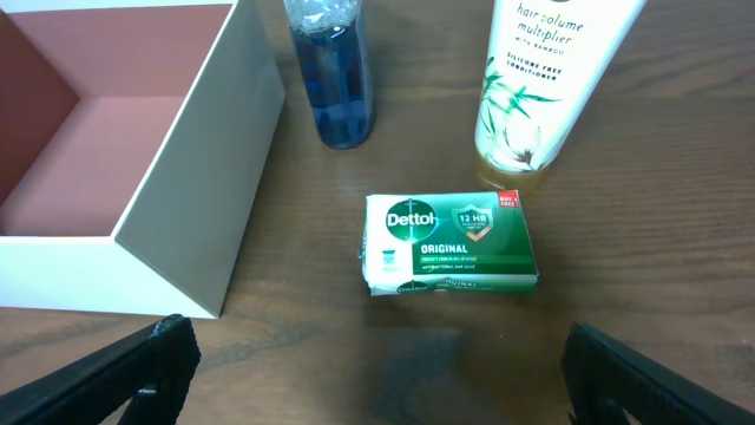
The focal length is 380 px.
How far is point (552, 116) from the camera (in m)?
0.184
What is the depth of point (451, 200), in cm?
20.9
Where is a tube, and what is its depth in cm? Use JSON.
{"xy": [549, 82], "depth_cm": 16.8}
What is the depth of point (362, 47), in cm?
22.8
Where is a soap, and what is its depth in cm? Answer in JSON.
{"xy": [448, 246], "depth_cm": 19.3}
